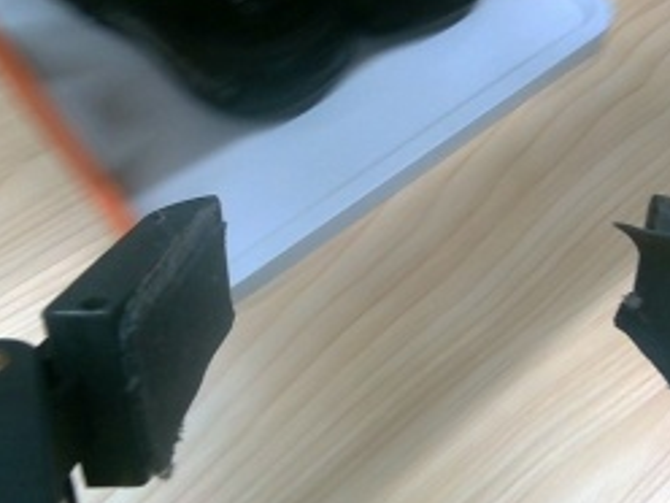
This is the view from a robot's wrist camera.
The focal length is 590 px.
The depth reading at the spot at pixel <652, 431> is 18.8 centimeters.
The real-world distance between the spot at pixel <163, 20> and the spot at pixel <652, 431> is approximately 24.0 centimeters.
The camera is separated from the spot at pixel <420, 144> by 24.3 centimeters.
